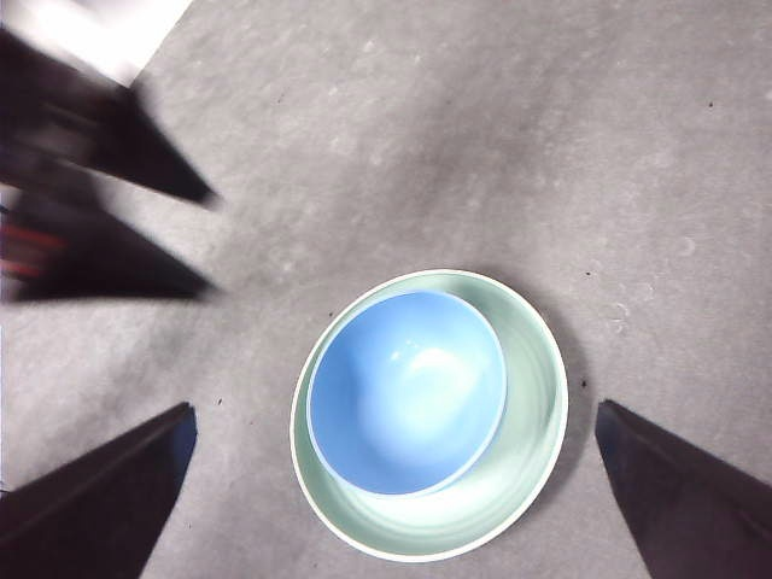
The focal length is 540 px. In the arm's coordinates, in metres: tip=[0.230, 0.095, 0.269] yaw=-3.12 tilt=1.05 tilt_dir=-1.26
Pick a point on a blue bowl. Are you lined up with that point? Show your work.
Blue bowl: at (403, 392)
Where the gripper would land, going straight down: (587, 571)
Gap right in the image ≈ -0.105 m
Gap up in the image ≈ 0.119 m
Image right, in the arm's axes = (cos(yaw), sin(yaw)) = (cos(-3.12), sin(-3.12)) = (-1.000, -0.022)
Image up, in the arm's axes = (-sin(yaw), cos(yaw)) = (0.022, -1.000)
Move = gap right · image right + gap up · image up = -0.105 · (-1.000, -0.022) + 0.119 · (0.022, -1.000) = (0.108, -0.117) m
Goal = tip + move = (0.230, 0.095) + (0.108, -0.117) = (0.338, -0.022) m
Distance to move = √(0.108² + (-0.117)²) = 0.159 m
Lined up (within 0.02 m)? 0.159 ≥ 0.02, so no
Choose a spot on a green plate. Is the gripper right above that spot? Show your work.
Green plate: at (530, 398)
Where the gripper would land, going straight down: (587, 571)
Gap right in the image ≈ -0.016 m
Gap up in the image ≈ 0.102 m
Image right, in the arm's axes = (cos(yaw), sin(yaw)) = (cos(-3.12), sin(-3.12)) = (-1.000, -0.022)
Image up, in the arm's axes = (-sin(yaw), cos(yaw)) = (0.022, -1.000)
Move = gap right · image right + gap up · image up = -0.016 · (-1.000, -0.022) + 0.102 · (0.022, -1.000) = (0.018, -0.102) m
Goal = tip + move = (0.230, 0.095) + (0.018, -0.102) = (0.248, -0.007) m
Distance to move = √(0.018² + (-0.102)²) = 0.104 m
Lined up (within 0.02 m)? 0.104 ≥ 0.02, so no
